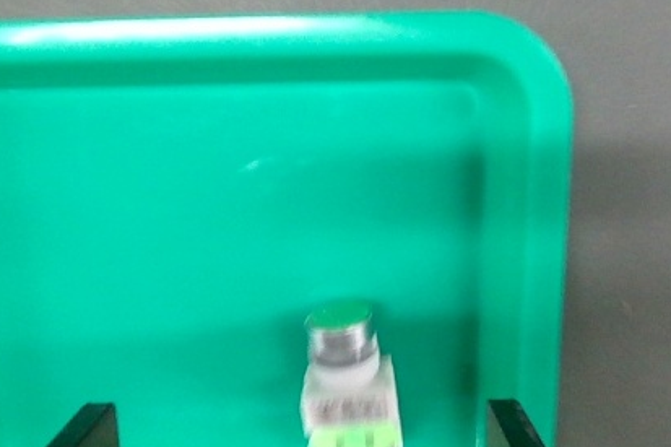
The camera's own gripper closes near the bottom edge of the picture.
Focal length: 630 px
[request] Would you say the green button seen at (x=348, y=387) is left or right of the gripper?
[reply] Hmm, right.
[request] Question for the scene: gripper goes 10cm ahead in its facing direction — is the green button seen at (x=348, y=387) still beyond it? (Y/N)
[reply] N
